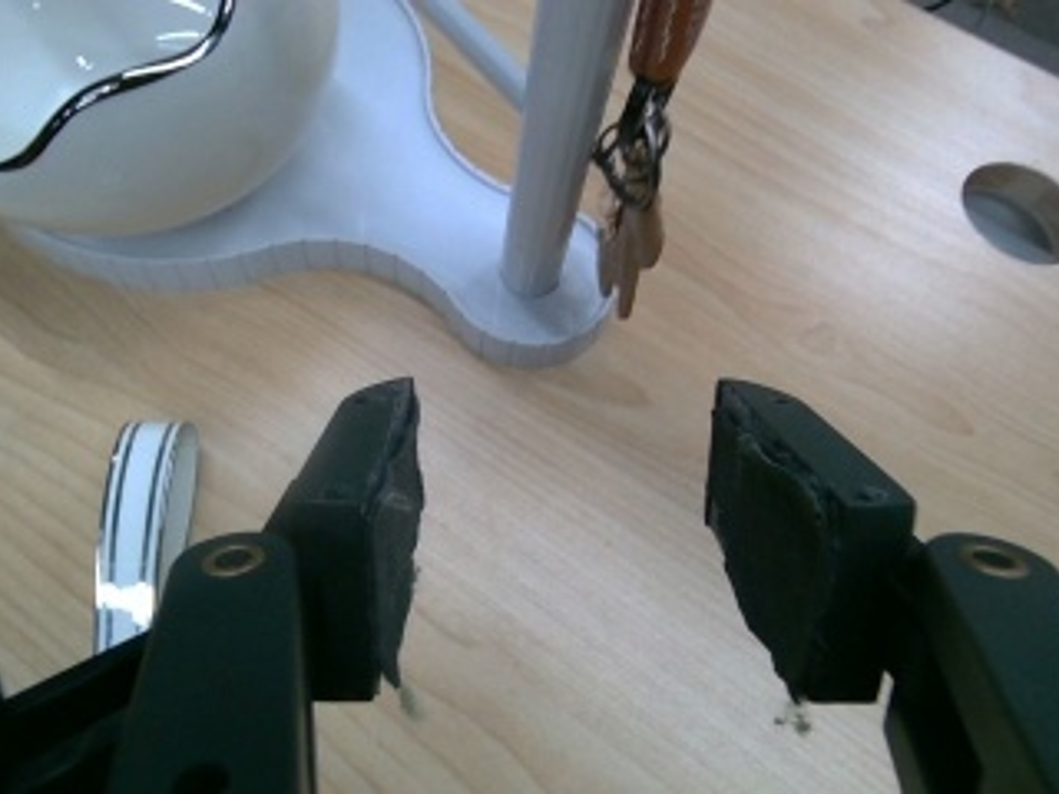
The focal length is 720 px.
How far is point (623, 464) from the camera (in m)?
0.222
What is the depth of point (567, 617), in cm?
20.3
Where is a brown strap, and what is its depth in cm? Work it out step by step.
Position in the image: (653, 57)
Opposite edges: (632, 36), (694, 44)
Span in pixels = √((694 - 632)² + (44 - 36)²) = 63 px
Real span ≈ 1.2 cm
Depth = focal length × real span / span in pixels = 720 × 1.2 / 63 = 13.7 cm
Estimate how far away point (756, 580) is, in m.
0.090
